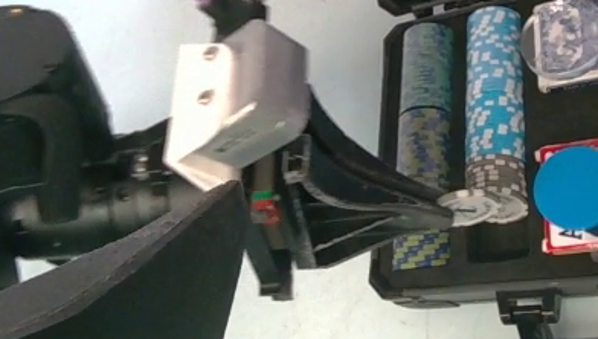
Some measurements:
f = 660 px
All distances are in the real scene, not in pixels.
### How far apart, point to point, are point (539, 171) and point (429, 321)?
137 millimeters

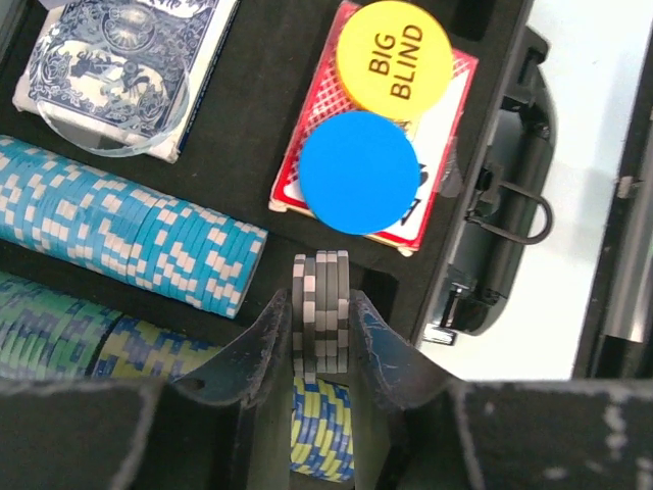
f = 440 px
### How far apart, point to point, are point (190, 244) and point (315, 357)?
69 millimeters

